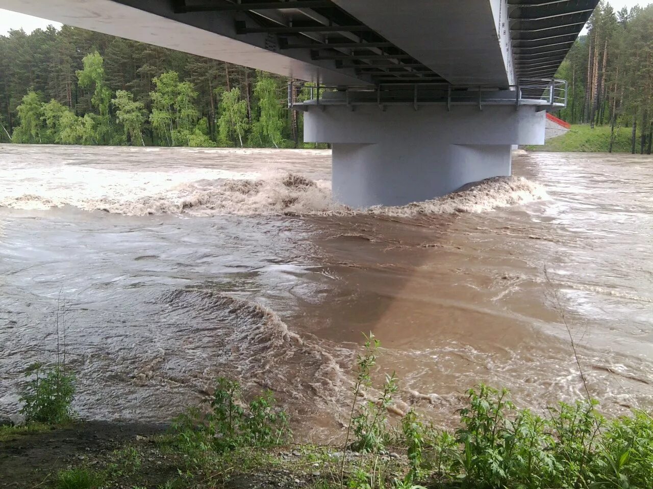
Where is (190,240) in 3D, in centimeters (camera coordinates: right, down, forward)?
(-332, -11, 1488)

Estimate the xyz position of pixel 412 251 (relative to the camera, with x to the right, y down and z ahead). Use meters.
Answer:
(1.88, 0.15, 13.31)

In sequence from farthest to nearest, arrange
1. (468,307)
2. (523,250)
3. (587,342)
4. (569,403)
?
(523,250), (468,307), (587,342), (569,403)

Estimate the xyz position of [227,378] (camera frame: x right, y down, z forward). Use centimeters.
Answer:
(-108, 146, 666)

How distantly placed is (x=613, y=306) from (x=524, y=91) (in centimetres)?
1978

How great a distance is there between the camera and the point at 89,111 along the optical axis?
262ft

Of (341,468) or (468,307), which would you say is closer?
(341,468)

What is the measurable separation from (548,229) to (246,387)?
11394mm

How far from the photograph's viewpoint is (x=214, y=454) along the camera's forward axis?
413cm

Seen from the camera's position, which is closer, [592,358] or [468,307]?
[592,358]

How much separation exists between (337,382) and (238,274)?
512 centimetres

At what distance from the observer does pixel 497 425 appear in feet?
13.4

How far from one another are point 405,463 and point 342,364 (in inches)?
119

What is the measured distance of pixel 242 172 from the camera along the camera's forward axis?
104 ft

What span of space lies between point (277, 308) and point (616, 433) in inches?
235

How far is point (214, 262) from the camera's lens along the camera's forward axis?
12.4 meters

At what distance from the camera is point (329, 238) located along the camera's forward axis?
14.8 meters

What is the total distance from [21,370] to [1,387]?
497 mm

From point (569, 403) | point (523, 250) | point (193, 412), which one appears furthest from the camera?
point (523, 250)

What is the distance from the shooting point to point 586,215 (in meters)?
18.1

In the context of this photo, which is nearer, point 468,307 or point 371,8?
point 371,8

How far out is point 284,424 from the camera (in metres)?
5.14

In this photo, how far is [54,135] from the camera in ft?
248
